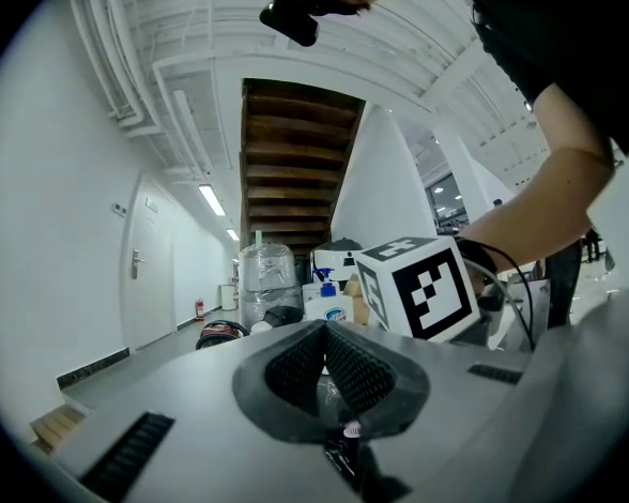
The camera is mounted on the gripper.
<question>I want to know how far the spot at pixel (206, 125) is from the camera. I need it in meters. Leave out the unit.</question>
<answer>1.38</answer>
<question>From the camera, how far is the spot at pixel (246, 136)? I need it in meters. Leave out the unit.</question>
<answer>1.40</answer>
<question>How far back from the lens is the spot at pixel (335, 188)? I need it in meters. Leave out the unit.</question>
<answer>2.10</answer>
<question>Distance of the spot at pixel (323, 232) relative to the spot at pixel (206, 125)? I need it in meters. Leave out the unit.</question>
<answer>2.18</answer>
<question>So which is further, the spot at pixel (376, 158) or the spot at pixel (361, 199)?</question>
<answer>spot at pixel (361, 199)</answer>
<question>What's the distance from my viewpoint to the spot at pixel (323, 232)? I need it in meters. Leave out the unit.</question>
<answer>2.60</answer>
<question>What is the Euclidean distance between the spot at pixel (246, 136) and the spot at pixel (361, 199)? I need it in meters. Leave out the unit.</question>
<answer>1.47</answer>
